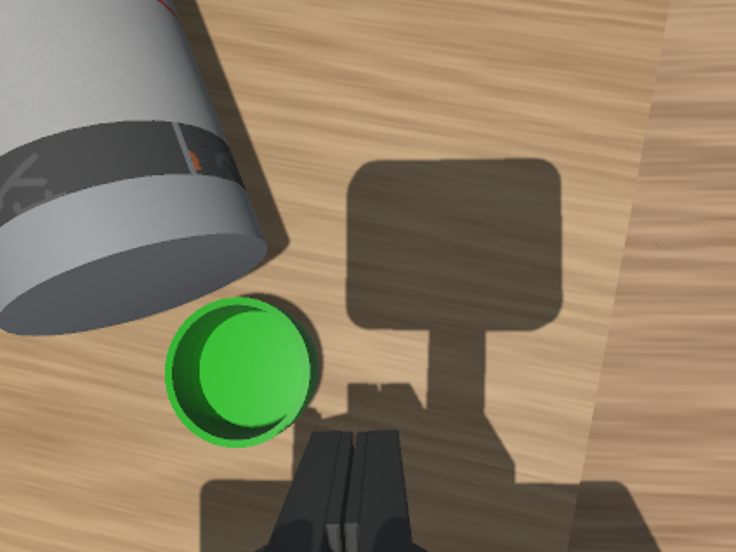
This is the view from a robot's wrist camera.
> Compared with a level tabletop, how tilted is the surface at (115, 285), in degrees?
90 degrees
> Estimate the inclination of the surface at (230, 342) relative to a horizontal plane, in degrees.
0 degrees
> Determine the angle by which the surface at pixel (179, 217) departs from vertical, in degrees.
45 degrees
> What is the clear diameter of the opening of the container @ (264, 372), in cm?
4 centimetres
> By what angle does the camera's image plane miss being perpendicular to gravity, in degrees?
10 degrees
